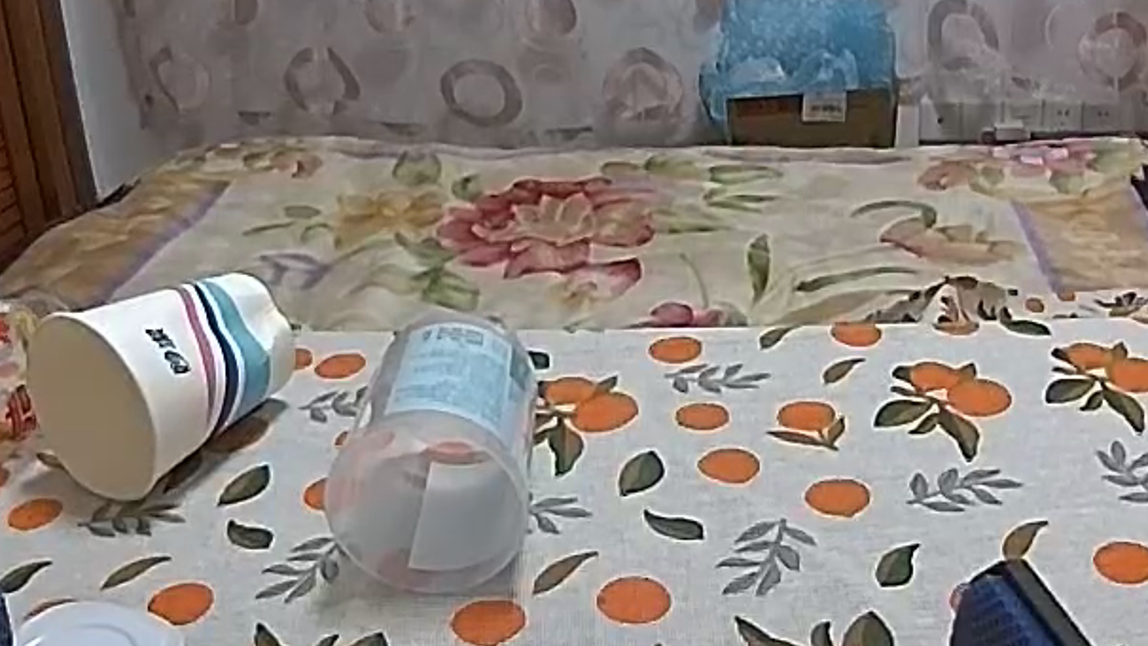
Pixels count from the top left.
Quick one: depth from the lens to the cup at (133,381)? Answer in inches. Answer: Its depth is about 14.7 inches.
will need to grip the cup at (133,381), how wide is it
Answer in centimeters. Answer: Close to 6.0 centimeters.
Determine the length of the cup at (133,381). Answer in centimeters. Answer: around 9.3 centimeters
